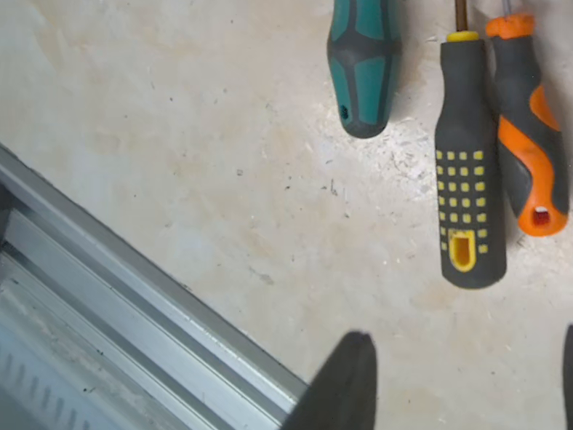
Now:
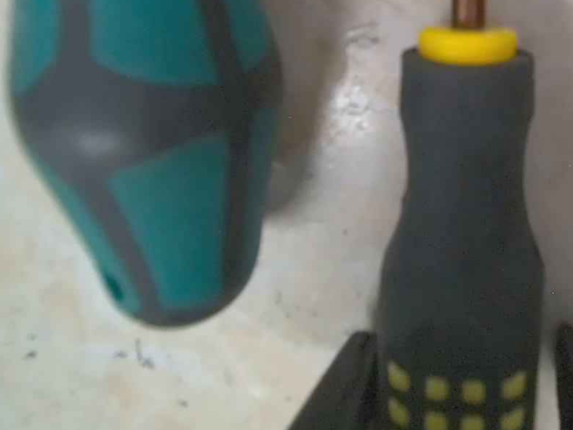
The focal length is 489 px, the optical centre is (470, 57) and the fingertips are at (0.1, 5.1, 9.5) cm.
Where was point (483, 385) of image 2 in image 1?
[466, 153]
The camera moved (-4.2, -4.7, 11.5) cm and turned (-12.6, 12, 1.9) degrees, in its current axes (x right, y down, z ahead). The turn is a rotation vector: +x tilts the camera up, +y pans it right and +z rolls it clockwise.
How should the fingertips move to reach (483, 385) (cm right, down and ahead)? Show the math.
Same point in image 1: (466, 153)
Lens distortion: small
Corrected for the turn = (466, 153) rotated by (12.6, -12, -1.9) degrees = (364, 47)
Disparity in y = 47 - 385 = -338 px
Pixels from centre = 47 - 57 = -10 px
Depth = (focal length * move down - pixels from centre * move ahead) / disparity = (489 * (-4.7) - (-10) * 11.5) / (-338) = (-2298.3 - (-115)) / (-338) = -2183.3 / (-338) = 6.5 cm
Right of the camera: about 0.2 cm
Down from the camera: about 4.0 cm
From the fingertips = (right, down, depth) - fingertips = (0.2, 4.0, 6.5) - (0.1, 5.1, 9.5) = (0.1, -1.1, -3.0) cm
Would closing now pinch that exact spot? no
